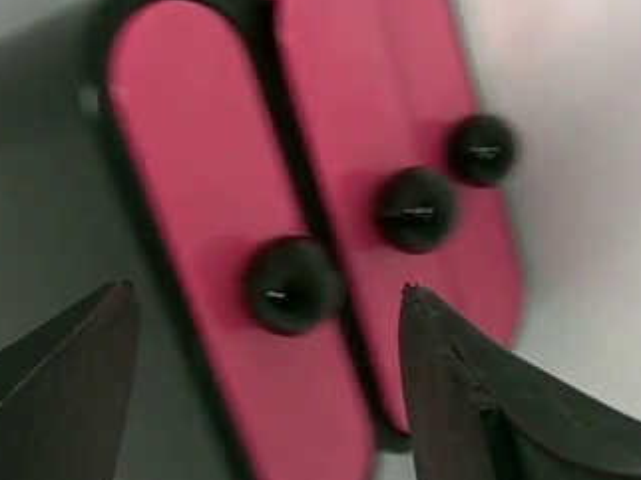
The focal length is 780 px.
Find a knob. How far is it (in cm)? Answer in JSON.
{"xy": [295, 291], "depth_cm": 22.3}
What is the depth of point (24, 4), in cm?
40.6
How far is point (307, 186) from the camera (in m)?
0.251
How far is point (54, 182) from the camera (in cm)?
23.3
